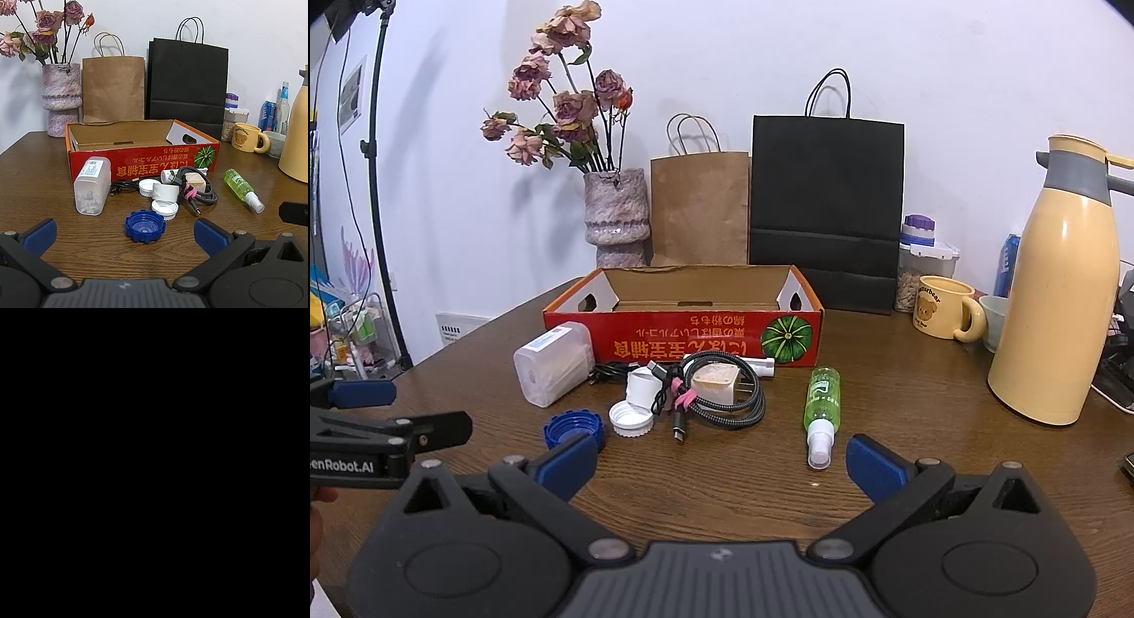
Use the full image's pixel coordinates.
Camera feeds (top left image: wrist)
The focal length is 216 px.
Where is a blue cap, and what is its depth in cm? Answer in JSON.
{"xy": [145, 229], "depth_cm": 27.9}
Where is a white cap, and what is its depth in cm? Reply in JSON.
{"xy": [164, 208], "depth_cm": 31.9}
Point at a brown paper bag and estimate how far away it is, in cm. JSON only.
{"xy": [114, 88], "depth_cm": 66.8}
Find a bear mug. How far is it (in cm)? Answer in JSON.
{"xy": [247, 141], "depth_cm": 61.2}
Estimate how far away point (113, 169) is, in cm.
40.7
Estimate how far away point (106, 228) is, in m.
0.297
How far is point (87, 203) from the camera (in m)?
0.314
